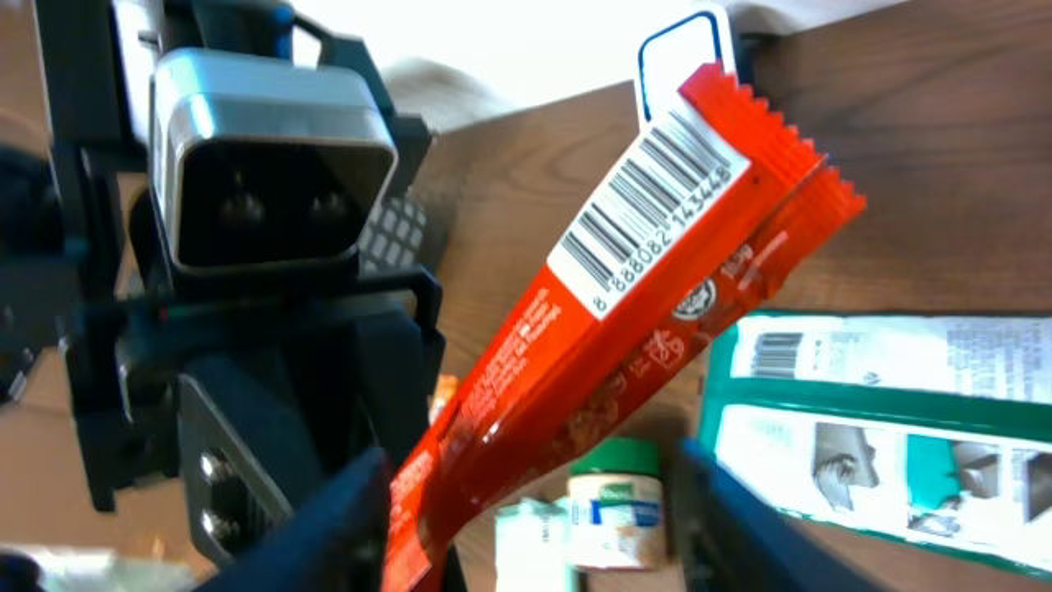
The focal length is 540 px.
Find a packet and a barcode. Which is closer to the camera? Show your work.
Packet: at (714, 165), depth ≈ 7.4 cm
Barcode: at (776, 351), depth ≈ 36.7 cm
Compare the depths: 7.4 < 36.7
Answer: packet
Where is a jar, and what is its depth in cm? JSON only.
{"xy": [615, 476], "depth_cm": 36.3}
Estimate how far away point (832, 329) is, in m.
0.350
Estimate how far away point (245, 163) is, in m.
0.100
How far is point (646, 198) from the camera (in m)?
0.078
